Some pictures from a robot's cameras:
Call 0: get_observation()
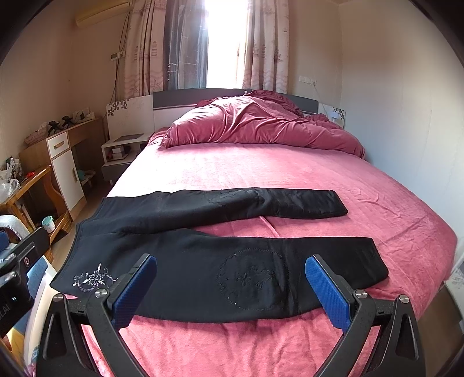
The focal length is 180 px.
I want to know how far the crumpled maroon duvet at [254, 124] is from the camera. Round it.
roughly 1.1 metres
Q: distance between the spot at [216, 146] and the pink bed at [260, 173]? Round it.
roughly 0.4 metres
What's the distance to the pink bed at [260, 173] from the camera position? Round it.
roughly 0.7 metres
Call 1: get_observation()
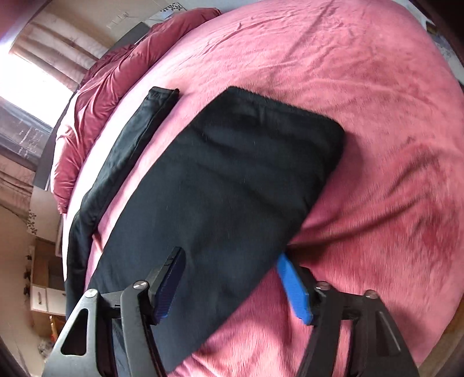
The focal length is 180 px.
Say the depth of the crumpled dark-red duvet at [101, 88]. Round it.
roughly 0.6 metres
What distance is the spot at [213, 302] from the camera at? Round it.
roughly 0.1 metres
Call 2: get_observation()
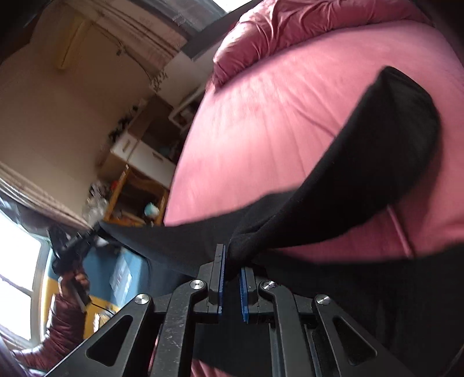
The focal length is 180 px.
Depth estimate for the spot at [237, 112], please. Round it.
roughly 0.5 metres
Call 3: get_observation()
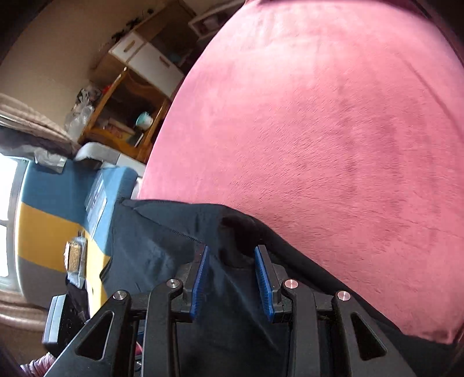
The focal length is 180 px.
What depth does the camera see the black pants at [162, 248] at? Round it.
roughly 0.2 metres
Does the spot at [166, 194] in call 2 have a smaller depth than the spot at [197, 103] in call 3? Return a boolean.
false
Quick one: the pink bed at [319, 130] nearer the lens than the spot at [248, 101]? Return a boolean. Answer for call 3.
true
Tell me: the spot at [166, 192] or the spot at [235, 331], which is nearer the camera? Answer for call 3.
the spot at [235, 331]
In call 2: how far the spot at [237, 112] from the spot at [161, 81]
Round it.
roughly 1.4 metres
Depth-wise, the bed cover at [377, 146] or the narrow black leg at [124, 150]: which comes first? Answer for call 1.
the bed cover
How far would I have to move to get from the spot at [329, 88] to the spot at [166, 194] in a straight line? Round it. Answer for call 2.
roughly 1.4 metres
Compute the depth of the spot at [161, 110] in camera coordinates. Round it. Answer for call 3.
roughly 1.1 metres
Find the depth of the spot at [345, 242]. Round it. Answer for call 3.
roughly 0.1 metres
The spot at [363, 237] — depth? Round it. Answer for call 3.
roughly 0.1 metres
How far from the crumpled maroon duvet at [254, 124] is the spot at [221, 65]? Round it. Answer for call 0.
roughly 1.0 metres
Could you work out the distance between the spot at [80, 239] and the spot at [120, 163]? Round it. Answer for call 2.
roughly 1.2 metres
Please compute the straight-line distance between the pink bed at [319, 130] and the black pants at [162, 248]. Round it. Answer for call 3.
roughly 0.2 metres
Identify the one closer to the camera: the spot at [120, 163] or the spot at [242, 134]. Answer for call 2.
the spot at [242, 134]
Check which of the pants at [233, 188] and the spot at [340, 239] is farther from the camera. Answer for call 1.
the pants at [233, 188]
